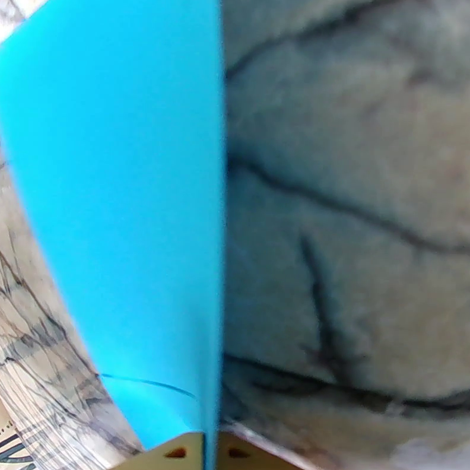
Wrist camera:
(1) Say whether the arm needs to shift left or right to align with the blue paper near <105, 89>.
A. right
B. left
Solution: B. left
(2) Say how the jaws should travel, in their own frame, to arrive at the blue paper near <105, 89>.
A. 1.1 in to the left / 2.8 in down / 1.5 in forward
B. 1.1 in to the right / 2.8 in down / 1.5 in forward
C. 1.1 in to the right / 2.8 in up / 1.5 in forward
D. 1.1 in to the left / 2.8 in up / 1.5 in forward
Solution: D. 1.1 in to the left / 2.8 in up / 1.5 in forward
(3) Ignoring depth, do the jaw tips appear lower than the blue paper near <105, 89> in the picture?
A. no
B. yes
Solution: B. yes
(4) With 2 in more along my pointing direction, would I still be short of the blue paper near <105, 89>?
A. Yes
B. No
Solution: B. No
